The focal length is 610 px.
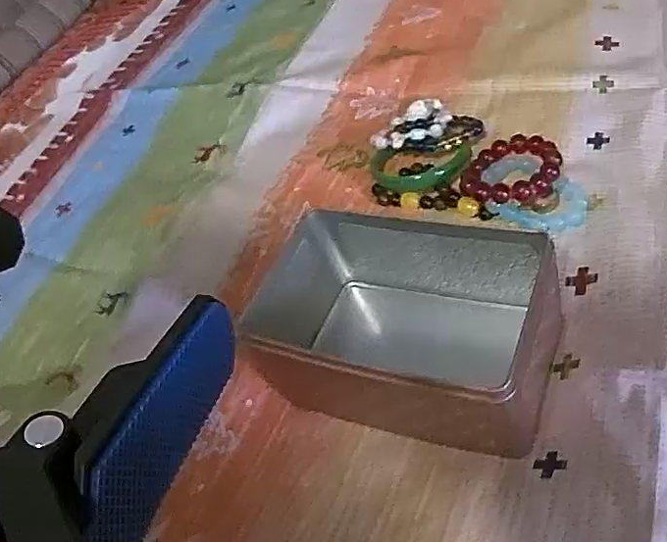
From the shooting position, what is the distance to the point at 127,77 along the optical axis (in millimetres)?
684

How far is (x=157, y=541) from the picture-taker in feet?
0.991

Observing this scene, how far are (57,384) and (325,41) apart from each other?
1.322 feet

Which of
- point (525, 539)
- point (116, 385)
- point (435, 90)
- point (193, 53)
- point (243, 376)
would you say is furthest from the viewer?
point (193, 53)

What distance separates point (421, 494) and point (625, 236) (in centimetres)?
19.0

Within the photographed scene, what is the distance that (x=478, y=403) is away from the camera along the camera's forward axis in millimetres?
243

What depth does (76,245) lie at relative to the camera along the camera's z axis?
0.502 m

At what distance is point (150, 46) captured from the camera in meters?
0.718

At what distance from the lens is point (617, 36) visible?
1.412 feet

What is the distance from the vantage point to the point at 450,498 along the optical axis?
0.276m

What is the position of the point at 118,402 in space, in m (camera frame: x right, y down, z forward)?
(-0.035, 0.022, 0.090)

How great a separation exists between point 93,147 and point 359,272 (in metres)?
0.377

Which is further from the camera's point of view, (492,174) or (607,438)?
(492,174)

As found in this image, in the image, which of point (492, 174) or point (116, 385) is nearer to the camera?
point (116, 385)

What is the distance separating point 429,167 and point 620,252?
0.155m

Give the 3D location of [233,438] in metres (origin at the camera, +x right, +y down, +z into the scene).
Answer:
(-0.060, 0.098, 0.339)

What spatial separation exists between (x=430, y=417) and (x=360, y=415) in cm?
4.6

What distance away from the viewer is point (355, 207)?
16.84 inches

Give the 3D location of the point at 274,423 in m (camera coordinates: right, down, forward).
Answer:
(-0.037, 0.088, 0.340)

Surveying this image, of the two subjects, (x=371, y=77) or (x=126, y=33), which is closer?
(x=371, y=77)

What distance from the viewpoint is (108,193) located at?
0.538 meters

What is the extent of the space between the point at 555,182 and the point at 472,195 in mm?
56

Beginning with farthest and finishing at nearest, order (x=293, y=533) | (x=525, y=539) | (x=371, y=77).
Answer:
(x=371, y=77) > (x=293, y=533) > (x=525, y=539)
